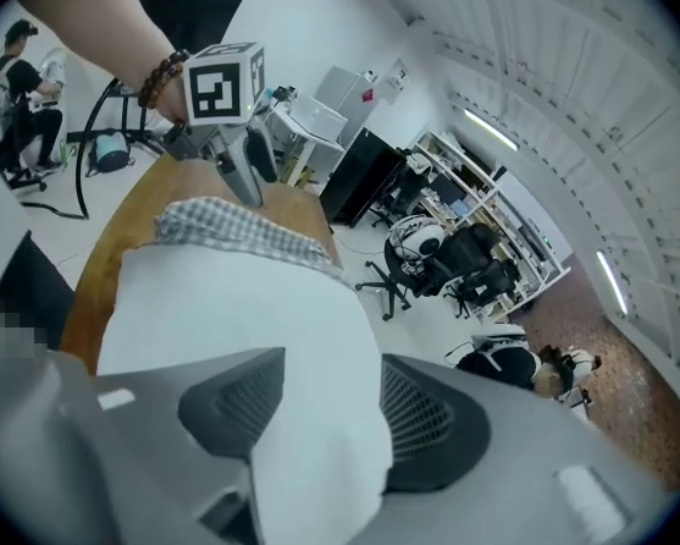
distance camera the point at column 471, row 361
Measure in m. A rough figure will do. 1.1
What's the as-the-crow-flies distance from the point at column 249, row 175 to the point at column 425, row 235, in m? A rough figure will do. 1.3
Tell me the depth offset from the point at column 425, row 235 to the point at column 322, row 89. Measure in m. A rough figure will do. 0.3
how far apart the point at column 471, row 361 and the point at column 321, row 138
Measure in m. A rough figure will do. 2.0
Distance of the point at column 322, row 89 relative to the point at column 414, row 147, in m? A rough figure will do. 2.3
